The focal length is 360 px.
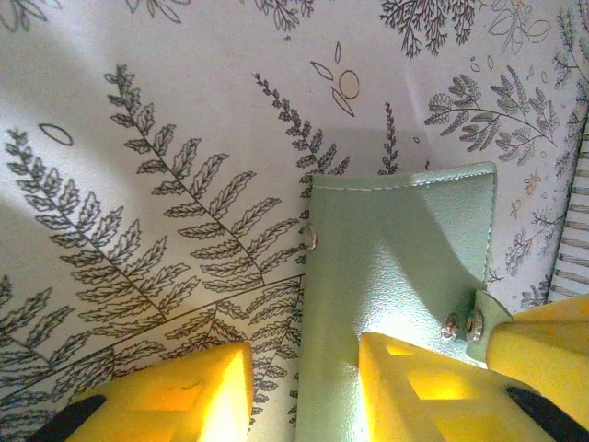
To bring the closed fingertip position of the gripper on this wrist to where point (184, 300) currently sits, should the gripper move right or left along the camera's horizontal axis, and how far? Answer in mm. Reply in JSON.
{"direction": "left", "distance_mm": 27}

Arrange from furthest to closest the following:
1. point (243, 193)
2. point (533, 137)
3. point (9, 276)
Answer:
point (533, 137), point (243, 193), point (9, 276)

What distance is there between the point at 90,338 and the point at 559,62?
21.2 centimetres

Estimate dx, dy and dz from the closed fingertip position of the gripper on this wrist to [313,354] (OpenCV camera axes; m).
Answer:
(0.002, 0.002, 0.003)

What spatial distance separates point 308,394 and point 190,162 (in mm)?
71

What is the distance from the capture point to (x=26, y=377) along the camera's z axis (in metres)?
0.065

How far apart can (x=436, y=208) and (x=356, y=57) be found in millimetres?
47

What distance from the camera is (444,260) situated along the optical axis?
110 millimetres

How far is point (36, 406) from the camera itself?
67 mm

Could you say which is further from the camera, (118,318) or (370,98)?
(370,98)

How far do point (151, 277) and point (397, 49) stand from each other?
0.294 ft

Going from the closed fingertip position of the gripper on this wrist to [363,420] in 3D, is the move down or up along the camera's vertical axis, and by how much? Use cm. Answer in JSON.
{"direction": "down", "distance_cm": 2.2}

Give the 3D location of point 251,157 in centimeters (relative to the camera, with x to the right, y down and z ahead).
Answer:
(-1.1, -1.5, 8.2)

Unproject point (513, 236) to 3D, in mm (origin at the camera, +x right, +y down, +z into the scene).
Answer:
(104, 7, 172)

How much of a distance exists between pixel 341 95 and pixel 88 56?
58 mm

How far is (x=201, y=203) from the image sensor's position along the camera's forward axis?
0.078 m

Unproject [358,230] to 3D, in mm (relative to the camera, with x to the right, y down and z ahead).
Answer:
(15, 2, 89)

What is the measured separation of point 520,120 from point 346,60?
0.104 m

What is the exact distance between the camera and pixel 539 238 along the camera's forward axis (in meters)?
0.192

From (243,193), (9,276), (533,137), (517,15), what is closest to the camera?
(9,276)

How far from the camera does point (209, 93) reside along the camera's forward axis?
7.4cm

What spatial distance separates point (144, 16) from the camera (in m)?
0.064

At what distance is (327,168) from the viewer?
9.6cm

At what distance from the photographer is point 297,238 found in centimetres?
9.5

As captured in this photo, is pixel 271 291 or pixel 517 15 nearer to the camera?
pixel 271 291

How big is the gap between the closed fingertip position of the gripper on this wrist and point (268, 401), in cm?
2.0
